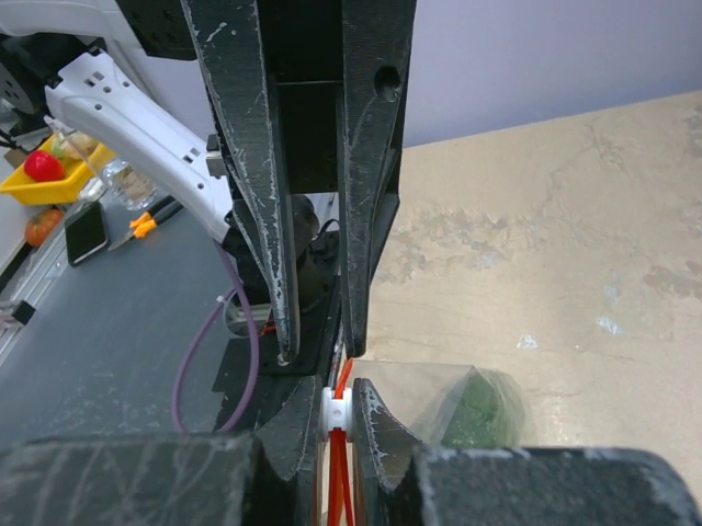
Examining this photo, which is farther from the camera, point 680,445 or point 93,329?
point 93,329

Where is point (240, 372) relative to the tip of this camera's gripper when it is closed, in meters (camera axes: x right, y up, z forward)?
(-0.114, -0.079, 0.360)

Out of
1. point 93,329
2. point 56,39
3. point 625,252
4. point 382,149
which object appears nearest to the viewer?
point 382,149

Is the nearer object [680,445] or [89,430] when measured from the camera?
[680,445]

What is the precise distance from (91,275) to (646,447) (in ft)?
2.422

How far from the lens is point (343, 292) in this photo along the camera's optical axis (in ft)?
0.459

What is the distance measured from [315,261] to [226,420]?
0.196 m

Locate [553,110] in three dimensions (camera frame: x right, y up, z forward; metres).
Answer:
(0.271, 0.205, 0.640)

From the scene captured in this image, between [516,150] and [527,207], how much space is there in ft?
0.359

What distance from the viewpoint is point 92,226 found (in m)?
0.822

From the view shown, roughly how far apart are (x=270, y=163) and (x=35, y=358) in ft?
2.199

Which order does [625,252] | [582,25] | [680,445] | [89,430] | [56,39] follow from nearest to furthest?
[680,445], [56,39], [625,252], [89,430], [582,25]

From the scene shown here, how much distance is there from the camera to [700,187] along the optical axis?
0.479 m

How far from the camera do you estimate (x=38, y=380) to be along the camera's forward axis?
1.995ft

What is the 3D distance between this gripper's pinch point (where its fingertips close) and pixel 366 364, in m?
0.333

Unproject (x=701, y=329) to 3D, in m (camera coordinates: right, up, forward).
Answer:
(0.286, -0.054, 0.387)

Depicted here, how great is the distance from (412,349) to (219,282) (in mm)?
282

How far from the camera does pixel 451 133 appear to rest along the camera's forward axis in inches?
27.26

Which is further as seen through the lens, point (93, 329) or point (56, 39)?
point (93, 329)

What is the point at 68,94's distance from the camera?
1.307ft

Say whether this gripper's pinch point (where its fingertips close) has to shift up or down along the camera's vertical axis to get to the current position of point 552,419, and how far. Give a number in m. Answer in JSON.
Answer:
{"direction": "down", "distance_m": 0.087}

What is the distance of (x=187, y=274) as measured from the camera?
0.652m

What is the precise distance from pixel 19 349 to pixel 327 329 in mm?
486

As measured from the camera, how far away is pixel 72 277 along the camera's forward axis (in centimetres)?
74.6

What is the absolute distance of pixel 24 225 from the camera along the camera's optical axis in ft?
8.403

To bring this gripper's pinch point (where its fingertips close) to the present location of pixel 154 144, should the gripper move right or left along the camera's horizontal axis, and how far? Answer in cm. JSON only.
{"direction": "left", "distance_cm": 17.0}

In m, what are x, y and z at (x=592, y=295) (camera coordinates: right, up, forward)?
(0.223, -0.030, 0.440)
